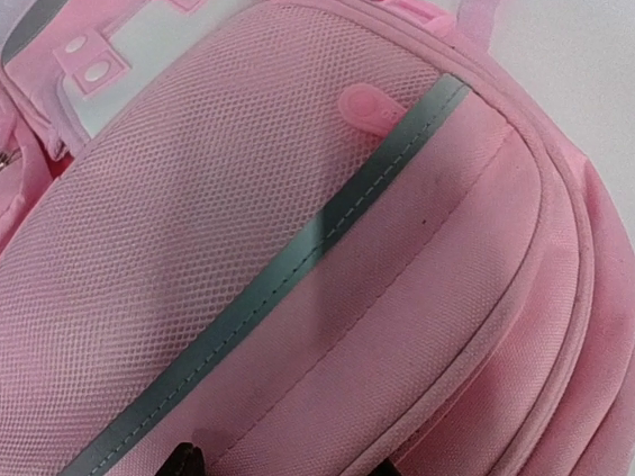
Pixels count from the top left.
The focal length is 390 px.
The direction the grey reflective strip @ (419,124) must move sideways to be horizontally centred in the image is left.
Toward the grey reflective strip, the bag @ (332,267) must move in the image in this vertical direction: up.
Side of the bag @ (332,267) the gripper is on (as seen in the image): left
